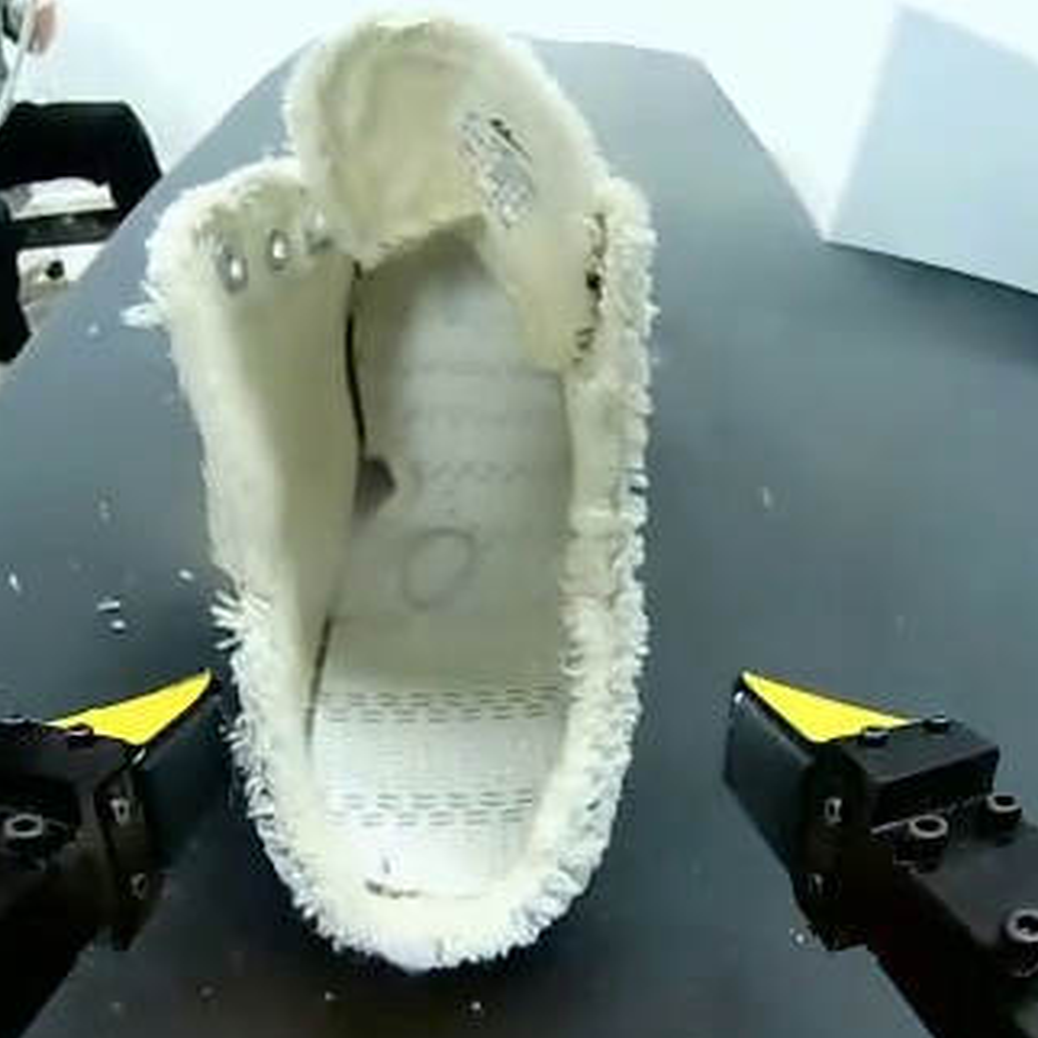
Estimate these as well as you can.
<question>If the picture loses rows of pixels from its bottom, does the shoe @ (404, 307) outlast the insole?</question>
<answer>yes</answer>
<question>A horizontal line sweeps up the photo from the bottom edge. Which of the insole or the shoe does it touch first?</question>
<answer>the insole</answer>
